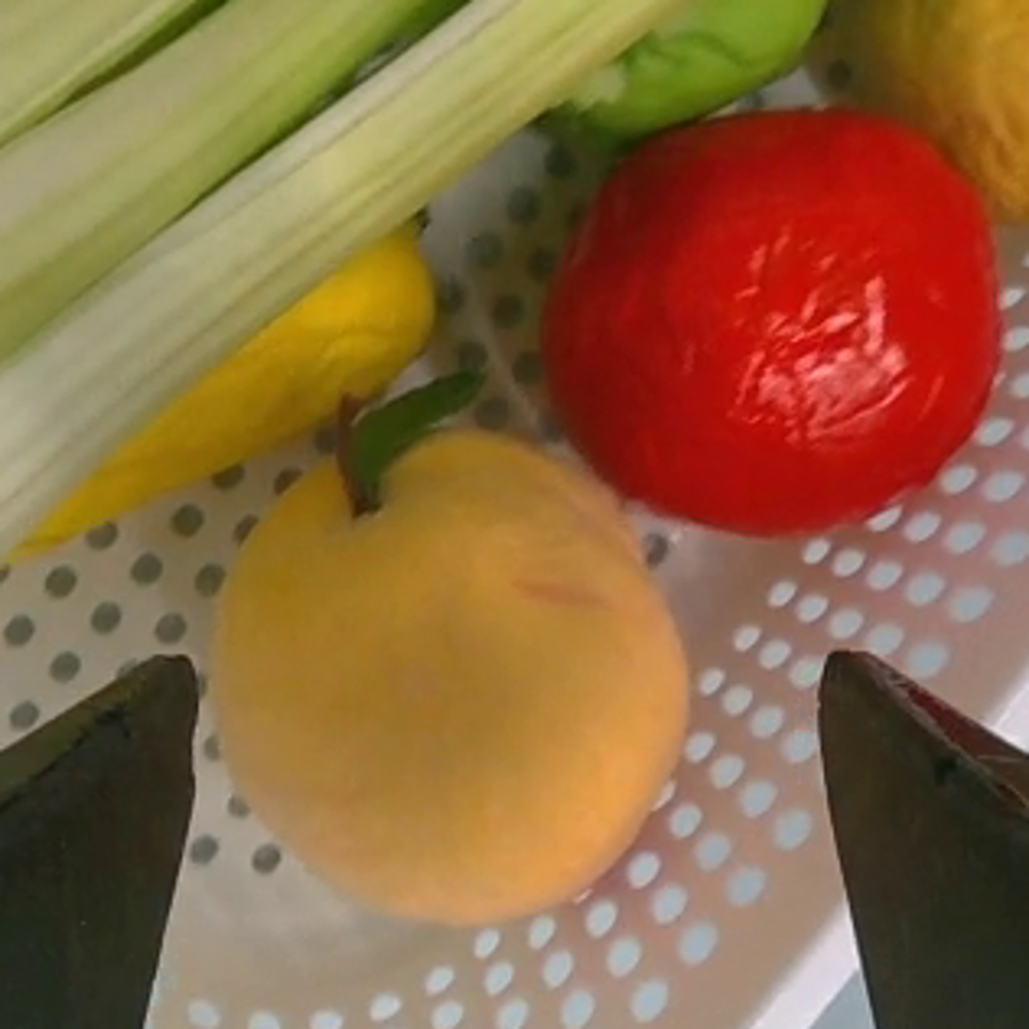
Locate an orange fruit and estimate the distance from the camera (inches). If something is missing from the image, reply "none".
(x=447, y=688), 7.0 inches

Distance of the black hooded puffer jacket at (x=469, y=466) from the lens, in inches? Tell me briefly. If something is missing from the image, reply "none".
none

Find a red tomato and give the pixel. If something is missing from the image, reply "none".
(x=773, y=314)

